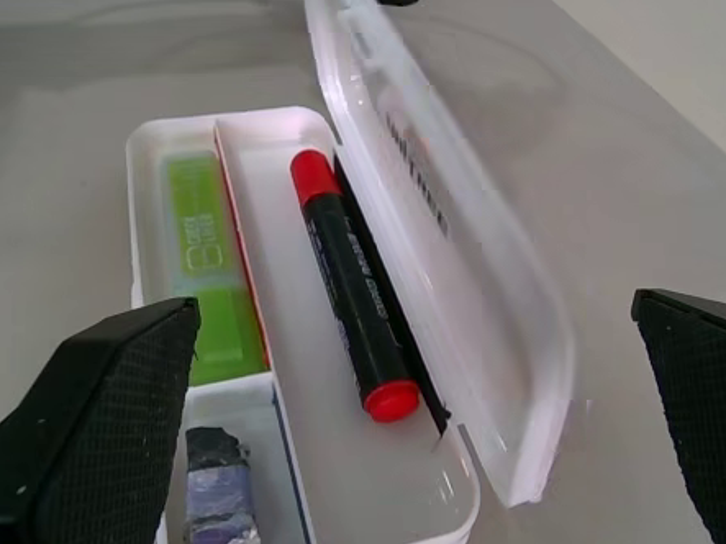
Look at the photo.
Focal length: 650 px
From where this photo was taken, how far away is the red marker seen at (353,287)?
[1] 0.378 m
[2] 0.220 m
2
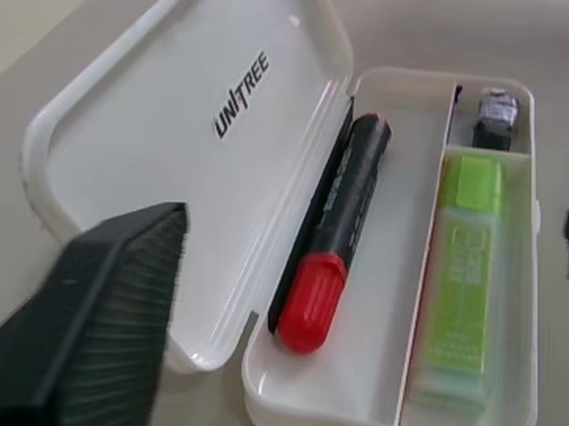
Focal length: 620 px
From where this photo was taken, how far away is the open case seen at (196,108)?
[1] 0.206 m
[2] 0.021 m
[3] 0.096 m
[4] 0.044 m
1
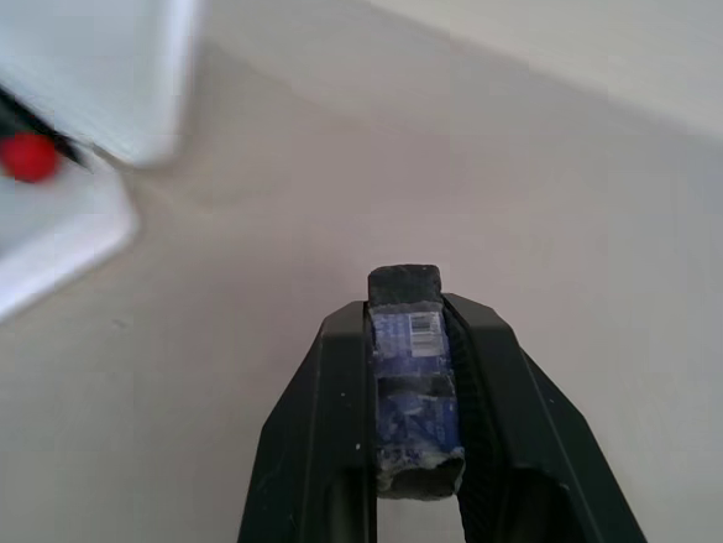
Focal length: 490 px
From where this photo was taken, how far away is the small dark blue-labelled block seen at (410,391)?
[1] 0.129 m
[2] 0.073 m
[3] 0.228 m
2
